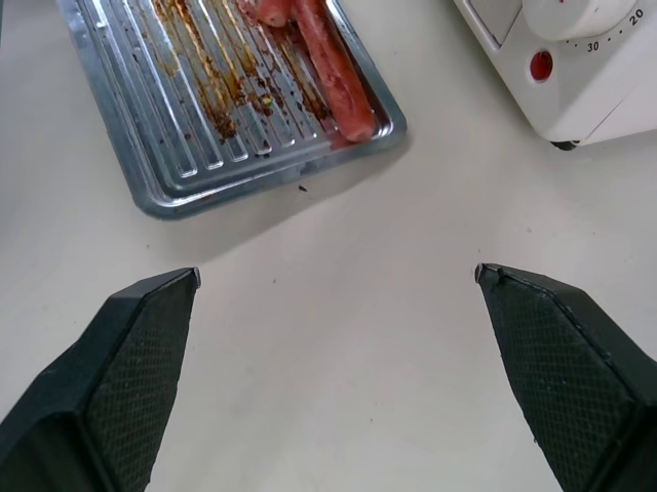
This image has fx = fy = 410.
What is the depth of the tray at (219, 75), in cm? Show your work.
Real span ≈ 14.7 cm
Edge pixels: (102, 114), (354, 31)
Apparent span = √((354 − 102)² + (114 − 31)²) = 265 px
Distance from the camera = focal length × real span ÷ apparent span = 410 × 14.7 ÷ 265 = 22.7 cm
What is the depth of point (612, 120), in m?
0.20
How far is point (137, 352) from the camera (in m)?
0.07
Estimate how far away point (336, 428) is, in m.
0.18
